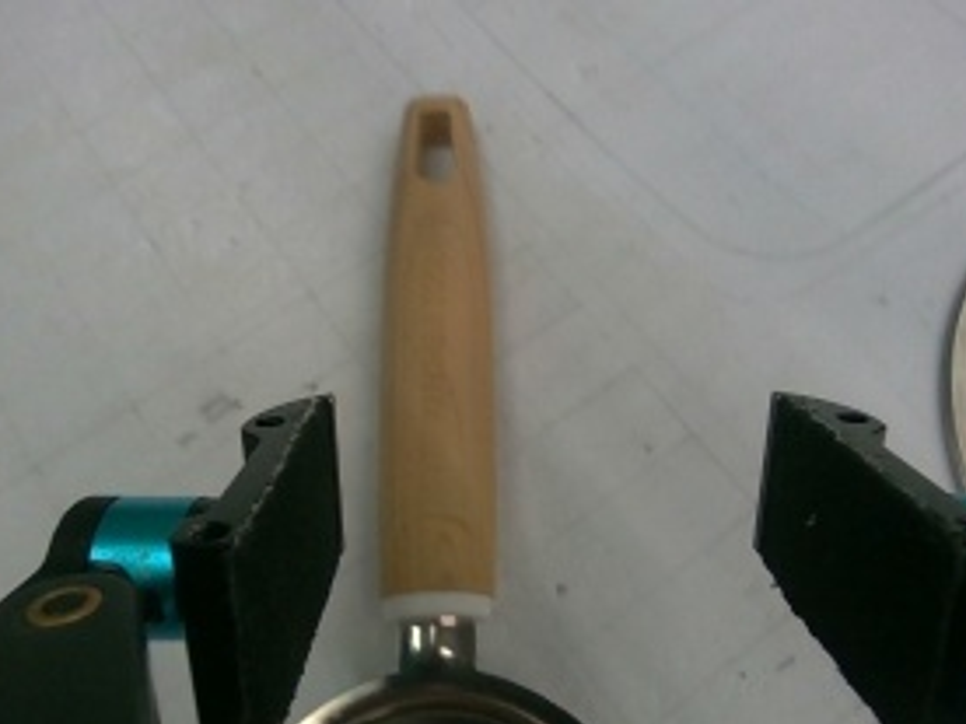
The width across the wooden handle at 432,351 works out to two centimetres.
